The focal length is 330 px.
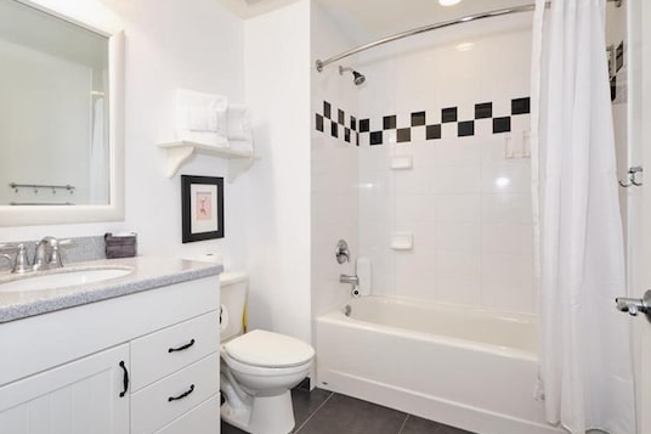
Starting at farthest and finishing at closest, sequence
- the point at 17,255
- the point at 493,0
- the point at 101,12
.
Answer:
the point at 493,0, the point at 101,12, the point at 17,255

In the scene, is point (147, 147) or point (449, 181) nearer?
point (147, 147)

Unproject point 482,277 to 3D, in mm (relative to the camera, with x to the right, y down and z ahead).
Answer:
(1072, 411, 2251)

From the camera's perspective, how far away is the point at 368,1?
205 centimetres

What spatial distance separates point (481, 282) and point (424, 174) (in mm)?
847

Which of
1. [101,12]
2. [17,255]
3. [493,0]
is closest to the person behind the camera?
[17,255]

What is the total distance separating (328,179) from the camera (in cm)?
223

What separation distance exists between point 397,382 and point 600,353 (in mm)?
942

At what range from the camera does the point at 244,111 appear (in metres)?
1.96

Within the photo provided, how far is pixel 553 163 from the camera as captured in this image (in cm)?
130

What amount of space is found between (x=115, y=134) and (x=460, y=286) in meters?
2.24

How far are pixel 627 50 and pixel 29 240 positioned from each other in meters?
2.35

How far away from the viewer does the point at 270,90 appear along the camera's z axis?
2.15 m

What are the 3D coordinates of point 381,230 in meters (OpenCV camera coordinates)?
(0.44, 0.10, 2.59)

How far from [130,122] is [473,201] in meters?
2.09

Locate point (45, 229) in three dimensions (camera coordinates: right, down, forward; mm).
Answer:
(-1093, 46, 1305)

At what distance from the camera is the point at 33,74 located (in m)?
1.29

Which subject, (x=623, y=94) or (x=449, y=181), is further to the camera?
(x=449, y=181)

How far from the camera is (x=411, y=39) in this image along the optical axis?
8.02 feet

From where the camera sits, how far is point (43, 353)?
0.84 metres

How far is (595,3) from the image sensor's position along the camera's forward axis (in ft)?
4.11

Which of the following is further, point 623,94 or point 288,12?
point 288,12

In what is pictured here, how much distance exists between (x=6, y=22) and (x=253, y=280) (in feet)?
5.50
